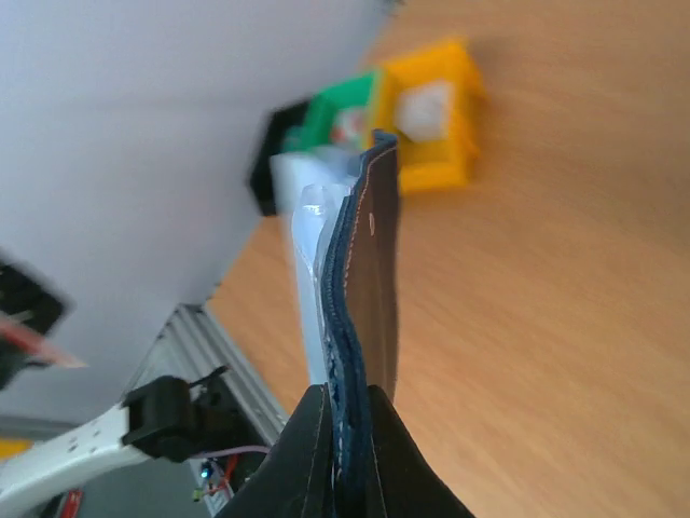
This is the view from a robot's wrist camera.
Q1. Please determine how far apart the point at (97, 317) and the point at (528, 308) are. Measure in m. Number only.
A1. 0.699

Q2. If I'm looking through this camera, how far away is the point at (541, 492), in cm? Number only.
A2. 34.5

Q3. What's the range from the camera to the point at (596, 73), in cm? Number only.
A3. 46.1

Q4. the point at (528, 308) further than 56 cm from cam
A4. no

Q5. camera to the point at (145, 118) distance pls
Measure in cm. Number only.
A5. 66.2

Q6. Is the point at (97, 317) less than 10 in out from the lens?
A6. no

